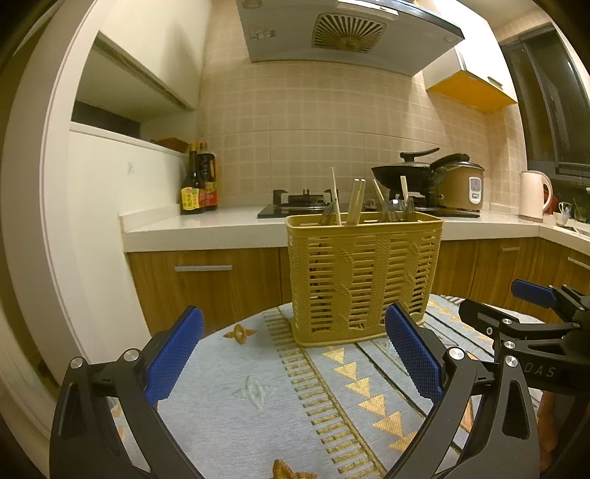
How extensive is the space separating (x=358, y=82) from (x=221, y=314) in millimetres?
1199

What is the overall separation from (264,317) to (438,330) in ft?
0.826

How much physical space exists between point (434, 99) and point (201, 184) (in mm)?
1339

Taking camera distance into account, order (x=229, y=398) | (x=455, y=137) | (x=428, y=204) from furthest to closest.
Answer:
(x=455, y=137)
(x=428, y=204)
(x=229, y=398)

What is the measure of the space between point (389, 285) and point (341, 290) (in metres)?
0.059

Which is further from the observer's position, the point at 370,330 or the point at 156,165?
the point at 156,165

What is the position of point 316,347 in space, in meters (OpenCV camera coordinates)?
(0.026, 0.123, 0.254)

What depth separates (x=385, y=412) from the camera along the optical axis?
150 millimetres

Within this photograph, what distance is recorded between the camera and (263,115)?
94.0 centimetres

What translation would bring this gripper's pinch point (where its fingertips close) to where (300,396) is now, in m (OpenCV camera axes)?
(0.005, 0.110, 0.051)

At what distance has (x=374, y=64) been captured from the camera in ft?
2.835

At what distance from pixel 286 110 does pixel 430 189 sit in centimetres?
73.2

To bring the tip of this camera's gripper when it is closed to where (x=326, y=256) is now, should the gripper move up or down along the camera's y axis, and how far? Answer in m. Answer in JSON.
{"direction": "up", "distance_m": 0.023}

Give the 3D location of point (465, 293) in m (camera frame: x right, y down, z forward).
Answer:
(0.548, 0.155, 0.571)

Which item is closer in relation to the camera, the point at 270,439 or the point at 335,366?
the point at 270,439

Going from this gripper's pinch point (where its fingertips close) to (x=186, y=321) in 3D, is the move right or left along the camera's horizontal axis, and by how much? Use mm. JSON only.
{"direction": "left", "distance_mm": 51}

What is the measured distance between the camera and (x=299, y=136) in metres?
0.976

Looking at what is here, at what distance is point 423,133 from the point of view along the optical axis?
992mm

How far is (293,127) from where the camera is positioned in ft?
3.160

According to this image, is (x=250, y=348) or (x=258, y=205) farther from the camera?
(x=258, y=205)

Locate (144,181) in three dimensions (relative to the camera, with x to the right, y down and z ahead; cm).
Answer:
(-45.4, -19.1, 55.2)

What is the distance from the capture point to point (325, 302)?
0.242m

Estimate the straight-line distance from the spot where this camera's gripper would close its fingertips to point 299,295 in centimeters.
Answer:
11.0

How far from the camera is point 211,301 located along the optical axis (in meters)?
0.513

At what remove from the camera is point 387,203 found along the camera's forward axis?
264 mm

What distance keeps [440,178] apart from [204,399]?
35.86 inches

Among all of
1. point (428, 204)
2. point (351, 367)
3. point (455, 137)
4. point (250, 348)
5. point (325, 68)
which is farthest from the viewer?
point (455, 137)
